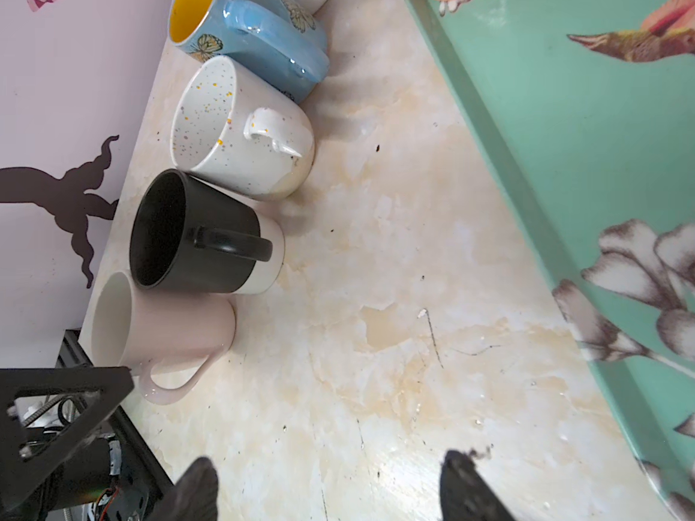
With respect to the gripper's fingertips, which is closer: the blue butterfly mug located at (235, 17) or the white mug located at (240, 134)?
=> the white mug
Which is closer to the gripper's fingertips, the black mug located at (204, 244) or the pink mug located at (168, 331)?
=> the black mug
